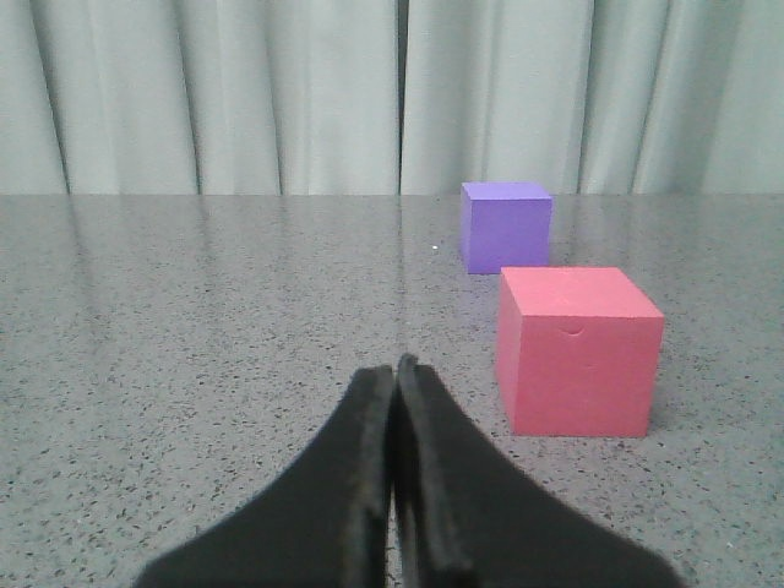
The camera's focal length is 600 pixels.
Not the length, the width: how wide is the pink-red cube near (578, 346)? Give it in millimeters. No need to be exact. 75 millimetres, roughly.
Which one is farther, camera-wise: the purple cube near (505, 226) or the pink-red cube near (578, 346)? I think the purple cube.
